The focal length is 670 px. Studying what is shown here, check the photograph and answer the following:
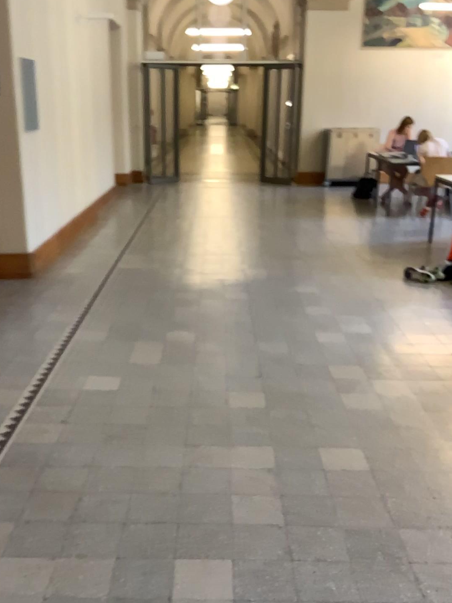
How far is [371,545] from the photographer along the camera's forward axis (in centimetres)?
239

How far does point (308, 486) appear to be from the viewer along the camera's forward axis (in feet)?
9.05

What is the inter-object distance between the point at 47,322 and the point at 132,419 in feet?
5.27

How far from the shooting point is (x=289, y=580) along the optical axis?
86.5 inches

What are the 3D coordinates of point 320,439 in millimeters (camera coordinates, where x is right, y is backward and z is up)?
(442, -3149, -641)

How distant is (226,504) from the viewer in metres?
2.61

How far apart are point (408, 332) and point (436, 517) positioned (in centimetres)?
218

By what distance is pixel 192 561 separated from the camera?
2.28 meters

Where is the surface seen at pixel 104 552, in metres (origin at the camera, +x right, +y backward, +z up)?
(-0.42, -2.31, -0.87)

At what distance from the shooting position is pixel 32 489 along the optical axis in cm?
268

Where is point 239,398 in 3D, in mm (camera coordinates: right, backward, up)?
(70, -3555, -511)

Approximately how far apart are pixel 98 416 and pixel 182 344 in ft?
3.51

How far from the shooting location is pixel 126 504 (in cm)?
259

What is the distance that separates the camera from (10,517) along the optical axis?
2487 millimetres

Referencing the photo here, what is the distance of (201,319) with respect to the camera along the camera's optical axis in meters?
4.73
